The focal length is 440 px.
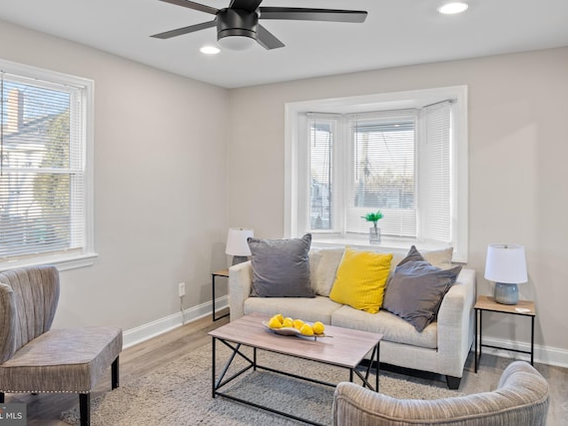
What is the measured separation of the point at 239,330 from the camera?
294 cm

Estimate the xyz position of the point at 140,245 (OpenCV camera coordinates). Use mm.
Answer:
(-1335, 306, 4079)

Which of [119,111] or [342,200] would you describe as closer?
[119,111]

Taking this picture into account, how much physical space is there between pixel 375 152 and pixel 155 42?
2489mm

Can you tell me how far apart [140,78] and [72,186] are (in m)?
1.20

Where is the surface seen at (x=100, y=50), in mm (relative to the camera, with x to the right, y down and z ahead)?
(-1520, -1346, 3629)

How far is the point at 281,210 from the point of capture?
16.1 feet

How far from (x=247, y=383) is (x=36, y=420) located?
1340mm

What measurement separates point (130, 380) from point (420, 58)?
3.55 m

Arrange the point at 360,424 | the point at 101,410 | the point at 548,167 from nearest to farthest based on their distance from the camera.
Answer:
the point at 360,424
the point at 101,410
the point at 548,167

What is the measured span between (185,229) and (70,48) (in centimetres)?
198

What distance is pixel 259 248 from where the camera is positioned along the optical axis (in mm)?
4067

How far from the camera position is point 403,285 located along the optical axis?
342cm

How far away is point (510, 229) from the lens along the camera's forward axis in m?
3.76

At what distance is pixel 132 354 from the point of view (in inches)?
148

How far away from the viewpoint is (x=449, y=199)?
4199mm

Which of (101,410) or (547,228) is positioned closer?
(101,410)

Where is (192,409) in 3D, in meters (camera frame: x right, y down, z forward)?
(-0.59, 1.25, 2.80)

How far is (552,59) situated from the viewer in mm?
3594

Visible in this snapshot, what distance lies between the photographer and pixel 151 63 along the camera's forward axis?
4.03 m

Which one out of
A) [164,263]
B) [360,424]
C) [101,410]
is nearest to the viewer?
[360,424]

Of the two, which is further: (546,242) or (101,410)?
(546,242)

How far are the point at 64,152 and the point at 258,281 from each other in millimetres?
1923
